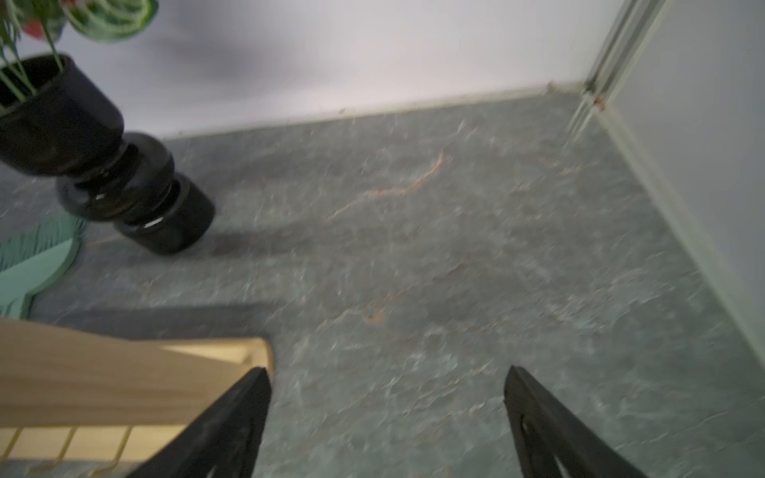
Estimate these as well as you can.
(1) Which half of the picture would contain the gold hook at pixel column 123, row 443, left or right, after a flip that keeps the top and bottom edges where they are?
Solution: right
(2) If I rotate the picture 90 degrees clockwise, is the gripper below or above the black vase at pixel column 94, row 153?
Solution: below
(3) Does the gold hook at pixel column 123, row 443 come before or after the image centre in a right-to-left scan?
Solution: after
